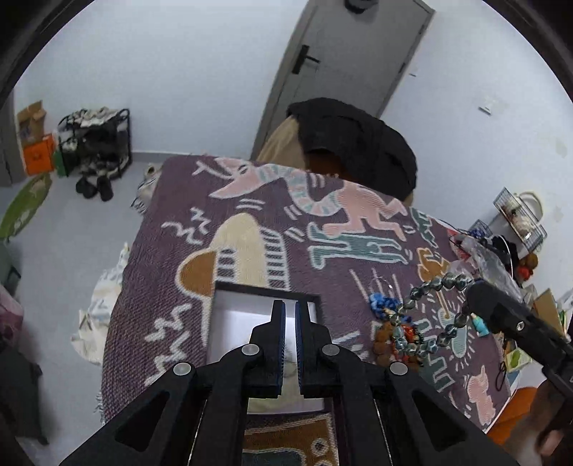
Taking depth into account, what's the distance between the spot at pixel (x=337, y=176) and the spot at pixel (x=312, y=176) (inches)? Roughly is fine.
Around 10 inches.
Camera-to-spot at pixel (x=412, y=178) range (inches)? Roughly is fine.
Around 25 inches.
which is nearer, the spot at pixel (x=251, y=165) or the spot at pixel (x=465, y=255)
The spot at pixel (x=251, y=165).
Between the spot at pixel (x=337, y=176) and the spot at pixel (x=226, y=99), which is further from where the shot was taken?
The spot at pixel (x=226, y=99).
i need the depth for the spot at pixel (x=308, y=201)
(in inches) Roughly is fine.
Around 17 inches.
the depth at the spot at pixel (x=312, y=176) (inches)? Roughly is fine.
Around 17 inches.
